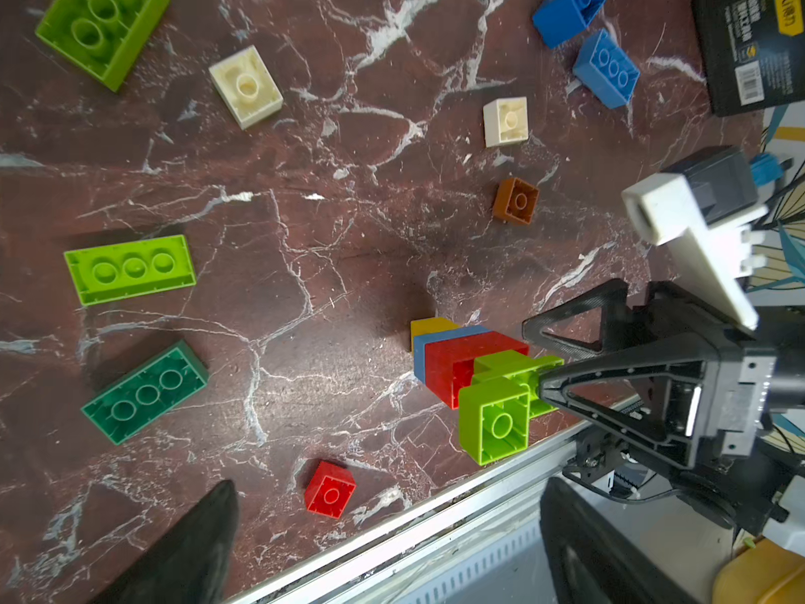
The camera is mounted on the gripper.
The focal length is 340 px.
Operator: Suppose a grasp at the current spot misses the small cream brick at (247, 88). Seen from the camera, which side of the empty grasp is the small cream brick at (247, 88) on, right or left?
Robot: left
Operator: If the gripper ignored the item closer to the image's top edge, which of the small cream brick at (247, 88) or the lime brick at (133, 269) would it pick?
Robot: the lime brick
Operator: Suppose the wrist-camera picture is spun 180 degrees. Of the lime brick at (133, 269) or the small cream brick at (247, 88), which ends up closer to the image's bottom?
Robot: the small cream brick
